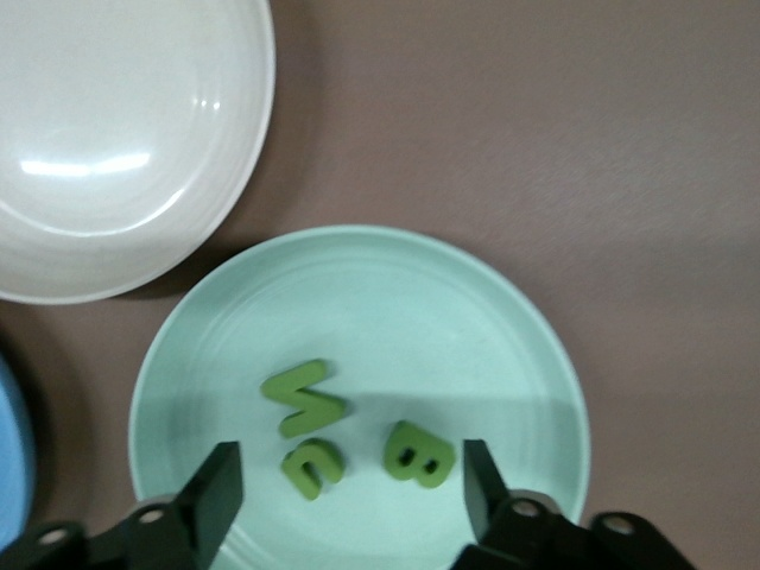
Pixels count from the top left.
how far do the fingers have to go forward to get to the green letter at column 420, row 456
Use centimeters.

Still 3.9 cm.

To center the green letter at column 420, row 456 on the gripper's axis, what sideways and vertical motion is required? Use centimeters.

It's 2.8 cm right and 2.1 cm down in the gripper's frame.

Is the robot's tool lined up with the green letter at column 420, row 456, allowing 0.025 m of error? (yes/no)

No.

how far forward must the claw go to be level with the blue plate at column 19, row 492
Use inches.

1.7 in along the approach axis.

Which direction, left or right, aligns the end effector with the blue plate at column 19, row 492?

Should be left.

